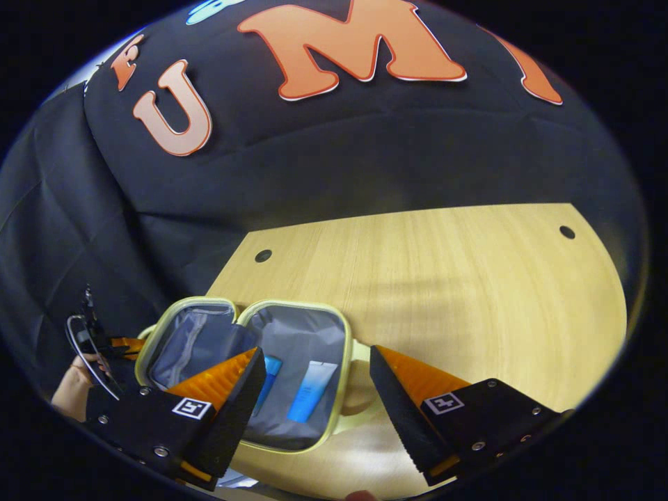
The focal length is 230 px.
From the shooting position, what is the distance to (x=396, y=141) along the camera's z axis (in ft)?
1.29

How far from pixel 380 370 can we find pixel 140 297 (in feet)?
2.90

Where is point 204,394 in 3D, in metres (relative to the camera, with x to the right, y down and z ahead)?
(-0.062, 0.081, 0.074)

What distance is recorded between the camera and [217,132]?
0.40m

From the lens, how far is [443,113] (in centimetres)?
31.1

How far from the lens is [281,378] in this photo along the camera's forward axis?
0.31 metres

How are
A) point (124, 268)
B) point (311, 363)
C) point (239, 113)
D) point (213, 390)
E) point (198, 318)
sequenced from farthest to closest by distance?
point (124, 268)
point (198, 318)
point (239, 113)
point (311, 363)
point (213, 390)

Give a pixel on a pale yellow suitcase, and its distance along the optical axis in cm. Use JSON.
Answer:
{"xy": [344, 380], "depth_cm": 25.1}

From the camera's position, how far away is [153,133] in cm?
35.8

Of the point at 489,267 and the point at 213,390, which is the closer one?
the point at 213,390

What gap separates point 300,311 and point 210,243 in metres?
0.52

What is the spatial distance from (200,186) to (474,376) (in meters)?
0.80

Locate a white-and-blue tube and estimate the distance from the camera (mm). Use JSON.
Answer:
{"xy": [309, 388], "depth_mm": 264}

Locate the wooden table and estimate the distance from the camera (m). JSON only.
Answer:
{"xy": [454, 278], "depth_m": 0.403}

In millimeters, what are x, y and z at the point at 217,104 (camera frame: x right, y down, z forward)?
(-236, -363, 333)

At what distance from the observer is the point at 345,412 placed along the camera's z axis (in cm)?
26.0

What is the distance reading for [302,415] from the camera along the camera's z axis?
0.746 feet

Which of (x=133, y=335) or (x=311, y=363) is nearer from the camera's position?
(x=311, y=363)

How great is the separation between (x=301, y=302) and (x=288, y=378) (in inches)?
6.16

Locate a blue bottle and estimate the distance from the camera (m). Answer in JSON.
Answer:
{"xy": [271, 369], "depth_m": 0.316}

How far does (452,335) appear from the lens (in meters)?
0.32
